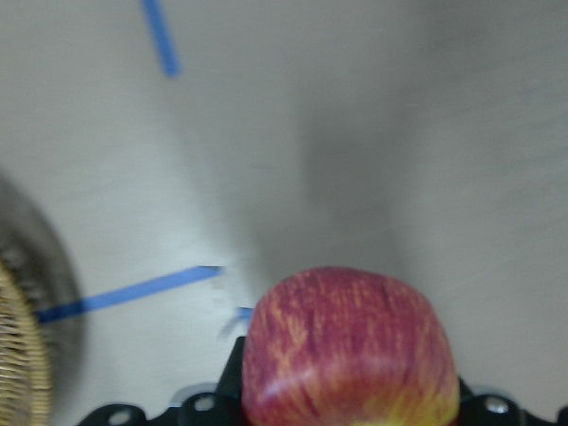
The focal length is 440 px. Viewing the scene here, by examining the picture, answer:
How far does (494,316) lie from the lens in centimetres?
28.9

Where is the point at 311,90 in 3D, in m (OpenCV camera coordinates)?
(0.016, -0.070, 0.254)

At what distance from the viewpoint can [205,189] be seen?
0.272 m

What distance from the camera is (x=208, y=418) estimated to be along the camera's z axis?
0.330ft

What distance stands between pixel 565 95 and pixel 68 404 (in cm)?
38.0

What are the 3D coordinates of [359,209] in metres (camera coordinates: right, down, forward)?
(0.047, -0.002, 0.273)

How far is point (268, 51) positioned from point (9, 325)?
227 millimetres

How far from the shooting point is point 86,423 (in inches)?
4.02

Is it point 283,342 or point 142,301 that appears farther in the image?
point 142,301

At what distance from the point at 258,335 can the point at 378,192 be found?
0.173m

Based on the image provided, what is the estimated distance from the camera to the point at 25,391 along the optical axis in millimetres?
288

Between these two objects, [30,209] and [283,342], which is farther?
[30,209]

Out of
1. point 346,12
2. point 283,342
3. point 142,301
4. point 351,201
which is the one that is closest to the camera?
point 283,342

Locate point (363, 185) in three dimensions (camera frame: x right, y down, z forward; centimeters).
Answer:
(4.8, -1.6, 26.9)

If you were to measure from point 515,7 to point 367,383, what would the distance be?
233 millimetres

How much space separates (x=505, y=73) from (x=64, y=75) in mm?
252

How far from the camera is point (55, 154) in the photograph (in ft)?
0.887

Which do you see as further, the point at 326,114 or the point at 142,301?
the point at 142,301

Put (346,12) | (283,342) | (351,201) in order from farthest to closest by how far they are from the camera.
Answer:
(351,201) > (346,12) > (283,342)

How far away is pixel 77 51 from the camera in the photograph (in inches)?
9.99

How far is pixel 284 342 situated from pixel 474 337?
0.753 ft

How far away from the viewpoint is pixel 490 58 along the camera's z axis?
0.814ft

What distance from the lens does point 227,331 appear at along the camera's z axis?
0.295 meters
